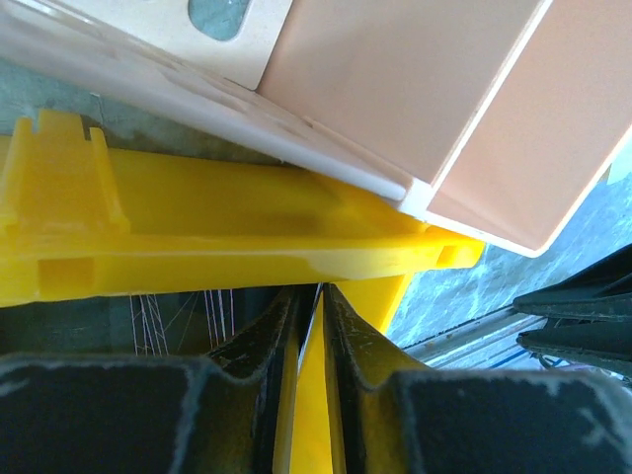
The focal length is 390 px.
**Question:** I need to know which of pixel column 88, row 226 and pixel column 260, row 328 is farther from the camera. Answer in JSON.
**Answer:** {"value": "pixel column 260, row 328"}

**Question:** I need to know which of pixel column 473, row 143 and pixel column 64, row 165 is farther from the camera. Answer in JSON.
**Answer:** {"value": "pixel column 473, row 143"}

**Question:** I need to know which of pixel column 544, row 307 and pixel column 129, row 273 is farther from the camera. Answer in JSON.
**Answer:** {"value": "pixel column 544, row 307"}

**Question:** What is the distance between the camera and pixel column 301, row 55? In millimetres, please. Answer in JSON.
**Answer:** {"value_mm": 114}

